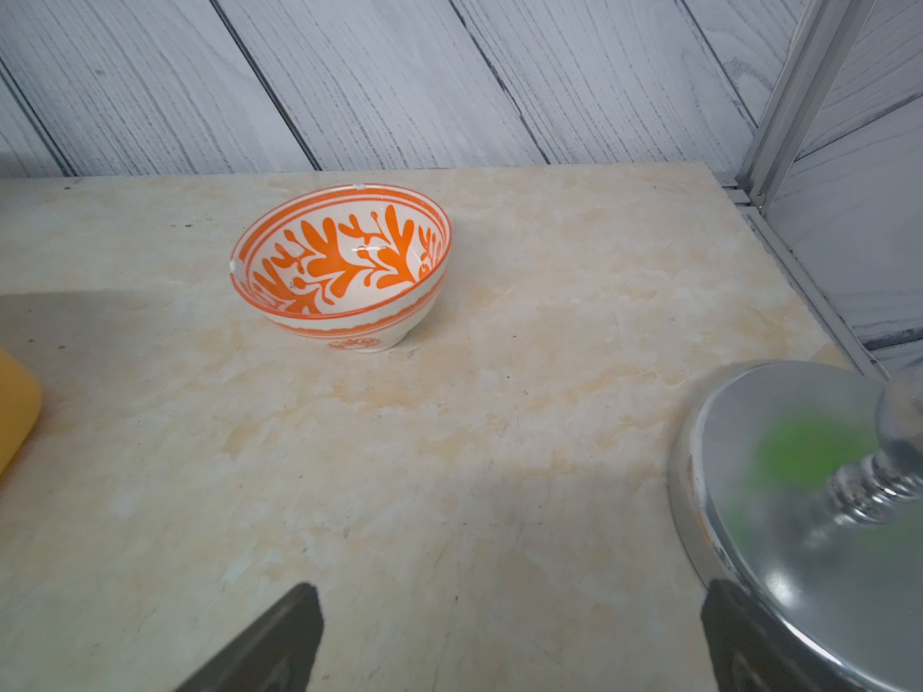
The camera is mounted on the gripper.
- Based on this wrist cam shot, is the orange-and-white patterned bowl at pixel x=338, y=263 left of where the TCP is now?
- Yep.
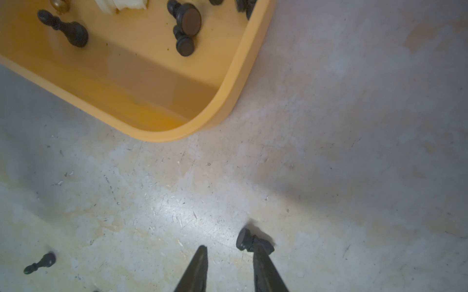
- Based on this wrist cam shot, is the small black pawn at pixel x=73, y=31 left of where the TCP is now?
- Yep.
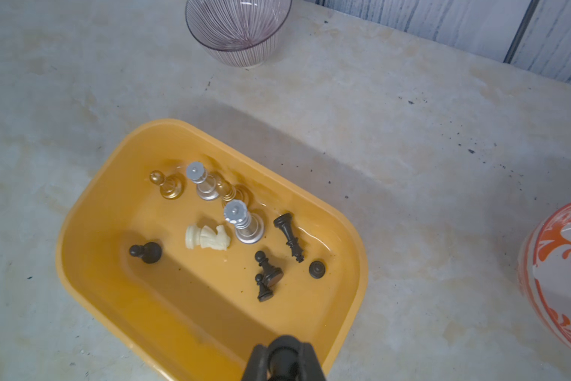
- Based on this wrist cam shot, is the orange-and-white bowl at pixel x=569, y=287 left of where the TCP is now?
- Nope.
